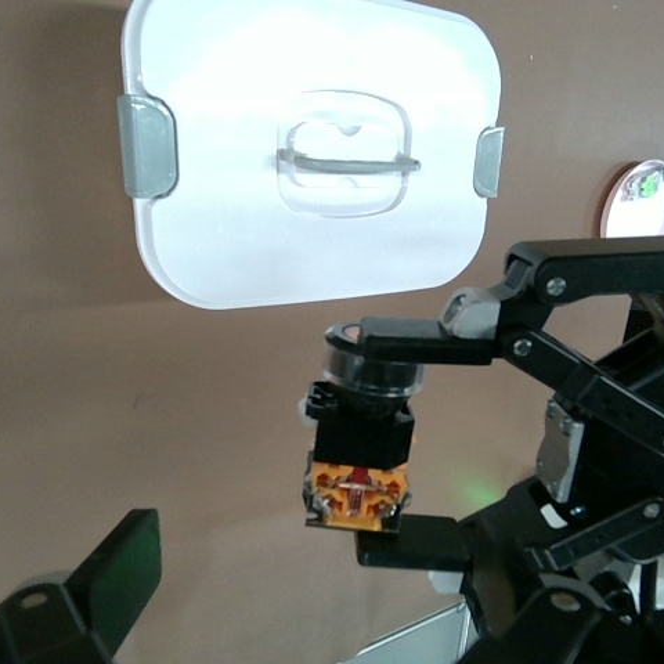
Input: Is my end effector aligned on the white box near <320, 255> inside 50 mm?
Output: nope
Input: Checking: how far is the switch near <358, 464> from my camera right now?
Output: About 169 mm from the camera.
Input: Teleop check — nudging the hand 200 mm forward, would it still be short of the white box near <320, 255>?
Output: yep
Input: Lateral offset, tool tip to the switch near <358, 464>?
Output: For the switch near <358, 464>: 13 mm to the right.
Input: Using the camera on my hand, how far up or down is the switch near <358, 464> from where I point?
Output: Roughly 22 mm up.
